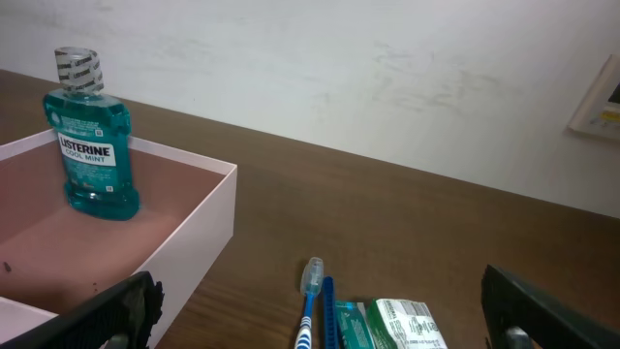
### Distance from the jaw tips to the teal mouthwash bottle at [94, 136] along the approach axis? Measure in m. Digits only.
0.209

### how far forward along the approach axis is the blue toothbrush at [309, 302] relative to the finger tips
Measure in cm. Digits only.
14.5

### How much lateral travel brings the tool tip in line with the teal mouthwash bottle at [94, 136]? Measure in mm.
left 202

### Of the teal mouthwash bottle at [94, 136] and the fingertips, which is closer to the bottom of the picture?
the fingertips

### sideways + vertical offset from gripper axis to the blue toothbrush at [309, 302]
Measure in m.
right 0.001; down 0.161

